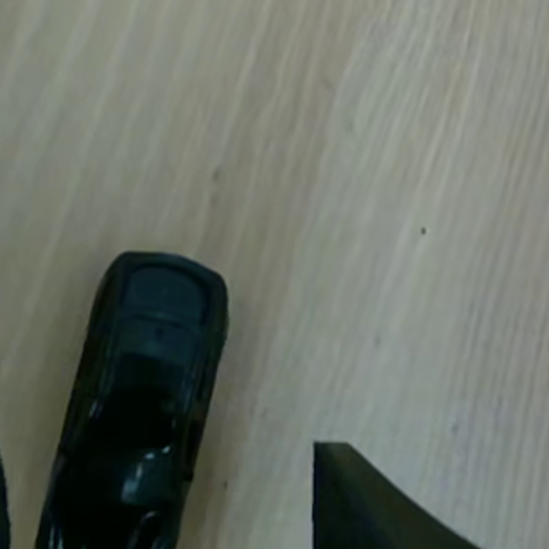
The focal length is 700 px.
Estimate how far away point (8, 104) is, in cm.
15.9
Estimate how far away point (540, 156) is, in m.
0.180
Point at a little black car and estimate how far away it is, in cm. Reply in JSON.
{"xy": [131, 420], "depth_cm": 13.3}
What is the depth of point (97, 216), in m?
0.158
